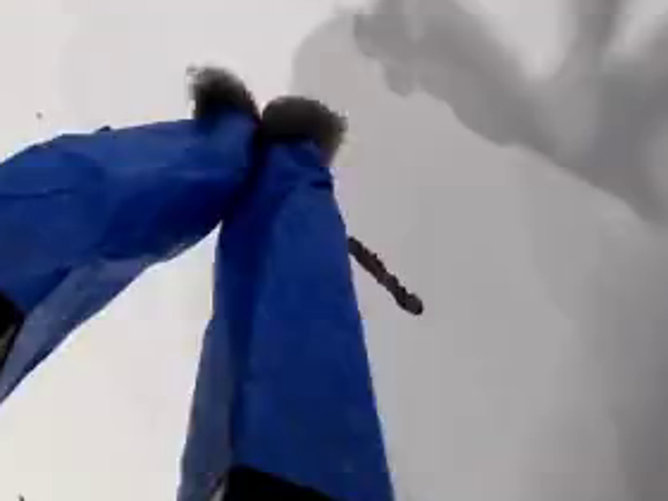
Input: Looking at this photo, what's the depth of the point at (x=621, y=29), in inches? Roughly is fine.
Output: 7in
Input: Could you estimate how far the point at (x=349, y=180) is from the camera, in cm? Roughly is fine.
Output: 21cm
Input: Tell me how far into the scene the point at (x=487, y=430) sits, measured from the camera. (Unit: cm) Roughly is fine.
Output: 19cm
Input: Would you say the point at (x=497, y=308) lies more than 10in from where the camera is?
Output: no
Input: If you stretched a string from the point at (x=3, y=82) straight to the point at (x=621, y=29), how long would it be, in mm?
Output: 153mm
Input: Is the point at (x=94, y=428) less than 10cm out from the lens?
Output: no
